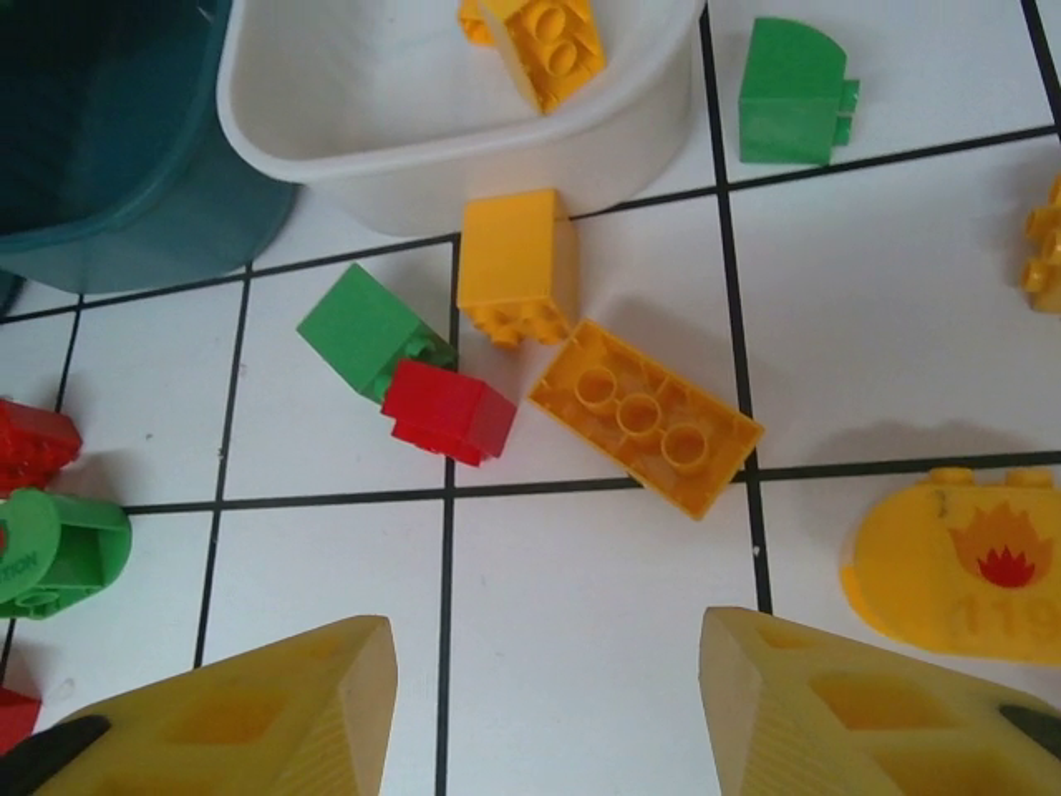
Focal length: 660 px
Set the gripper width for the flat orange lego at x=647, y=417: how wide is it? In centimetres, please.
Answer: 3.0 cm
Does the red lego at x=450, y=410 measure less than 4 cm from side to side? (Y/N)
Answer: Y
How much distance lies between the orange block at x=518, y=267 and the flat orange lego at x=647, y=417, point to point? In centimetres, please.
Answer: 6.2 cm
The red lego at x=450, y=410 length? In centimetres, please.
Answer: 4.2 cm
From where this photo was taken, how far away is the flat orange lego at x=647, y=417? In centimetres, please.
Answer: 19.3 cm
